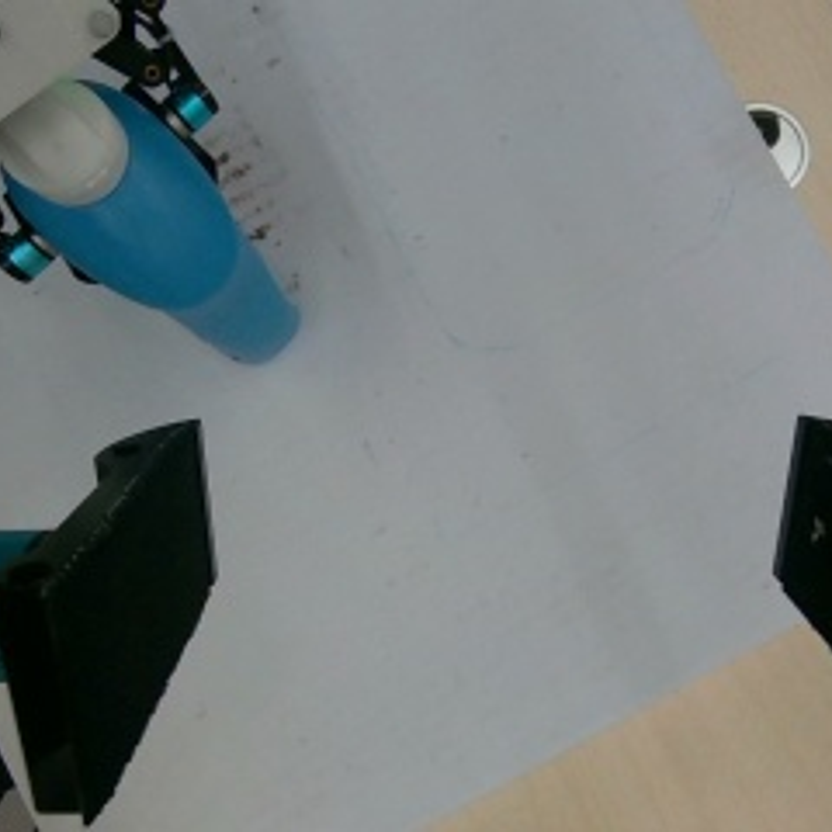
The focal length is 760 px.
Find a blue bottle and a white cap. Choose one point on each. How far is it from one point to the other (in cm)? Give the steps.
Blue bottle: at (112, 188), depth ≈ 21.9 cm
White cap: at (60, 143), depth ≈ 20.6 cm
Difference across the image ≈ 1.2 cm
Depth difference = 21.9 - 20.6 = 1.3 cm
Distance = √(difference across the image² + depth difference²) = √(1.2² + 1.3²) = 1.8 cm
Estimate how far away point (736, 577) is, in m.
0.389
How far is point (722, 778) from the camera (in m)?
0.390
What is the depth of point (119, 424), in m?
0.392
